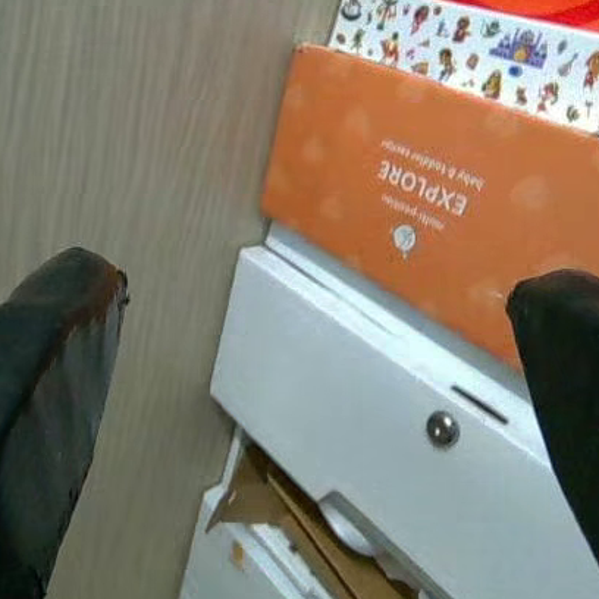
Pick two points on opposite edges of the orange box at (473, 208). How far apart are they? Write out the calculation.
Real span ≈ 12.5 cm
Edges: (437, 320), (507, 108)
Span in pixels = √((507 - 437)² + (320 - 108)²) = 223 px
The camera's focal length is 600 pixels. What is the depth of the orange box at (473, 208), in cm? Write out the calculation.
Depth = focal length · real span / span in pixels = 600 · 12.5 / 223 = 33.6 cm
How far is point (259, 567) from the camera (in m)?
0.503
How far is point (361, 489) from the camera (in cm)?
40.0
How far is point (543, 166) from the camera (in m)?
0.295
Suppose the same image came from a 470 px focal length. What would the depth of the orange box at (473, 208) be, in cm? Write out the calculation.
Depth = focal length · real span / span in pixels = 470 · 12.5 / 223 = 26.3 cm
